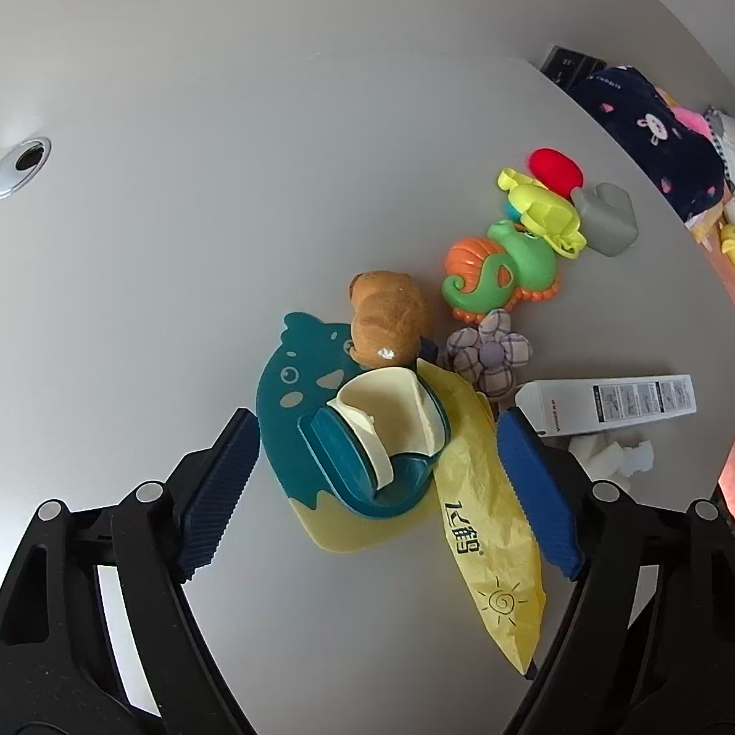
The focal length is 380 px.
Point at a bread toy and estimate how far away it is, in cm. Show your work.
Position in the image: (388, 316)
Opposite edges: (352, 320), (433, 320)
Size in the image = 433 - 352 = 81 px
True size ≈ 3.2 cm
Distance from the camera = focal length · true size / size in the image = 380 · 3.2 / 81 = 15.0 cm
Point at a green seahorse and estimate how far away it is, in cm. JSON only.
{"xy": [502, 269], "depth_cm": 17.6}
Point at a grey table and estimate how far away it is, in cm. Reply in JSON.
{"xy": [131, 302], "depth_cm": 14.8}
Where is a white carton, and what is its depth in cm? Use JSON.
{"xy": [613, 401], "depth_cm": 15.8}
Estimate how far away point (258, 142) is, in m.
0.208
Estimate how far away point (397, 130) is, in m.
0.244
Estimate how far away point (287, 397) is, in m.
0.151
